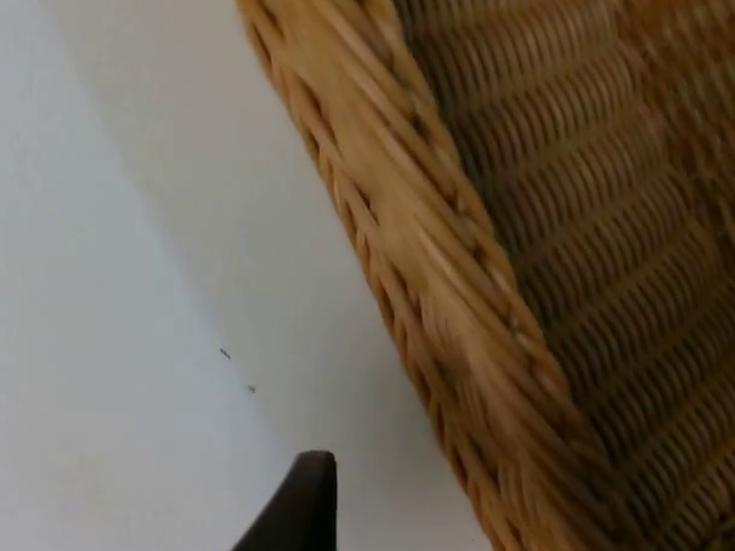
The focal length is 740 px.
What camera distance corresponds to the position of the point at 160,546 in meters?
0.169

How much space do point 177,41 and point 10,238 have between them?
0.228ft

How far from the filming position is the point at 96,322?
173mm

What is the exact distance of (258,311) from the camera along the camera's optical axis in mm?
195

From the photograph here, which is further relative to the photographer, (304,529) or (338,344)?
(338,344)

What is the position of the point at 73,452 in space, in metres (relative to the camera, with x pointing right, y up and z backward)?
(-0.064, -0.039, -0.164)

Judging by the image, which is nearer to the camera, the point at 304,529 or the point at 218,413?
the point at 304,529

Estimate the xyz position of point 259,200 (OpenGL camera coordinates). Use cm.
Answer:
(-2.9, 2.0, -20.3)

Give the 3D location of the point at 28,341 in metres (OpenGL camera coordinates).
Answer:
(-0.074, -0.014, -0.164)

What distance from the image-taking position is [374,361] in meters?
0.212

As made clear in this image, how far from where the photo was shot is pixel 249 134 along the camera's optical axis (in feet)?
0.675

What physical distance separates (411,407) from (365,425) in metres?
0.017

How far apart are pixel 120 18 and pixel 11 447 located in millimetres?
108

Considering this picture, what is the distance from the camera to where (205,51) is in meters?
0.204

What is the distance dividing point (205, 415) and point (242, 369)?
1.5cm

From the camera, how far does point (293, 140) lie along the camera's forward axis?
0.699ft

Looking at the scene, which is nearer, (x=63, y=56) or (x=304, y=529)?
(x=304, y=529)

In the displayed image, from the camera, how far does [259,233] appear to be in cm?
20.1

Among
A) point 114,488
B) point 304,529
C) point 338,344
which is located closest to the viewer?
point 304,529

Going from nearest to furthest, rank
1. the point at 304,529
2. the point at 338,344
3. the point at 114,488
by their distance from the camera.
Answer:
1. the point at 304,529
2. the point at 114,488
3. the point at 338,344

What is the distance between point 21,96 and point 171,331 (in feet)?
0.211

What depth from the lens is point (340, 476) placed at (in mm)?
198

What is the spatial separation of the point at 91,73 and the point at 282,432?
10.1 centimetres
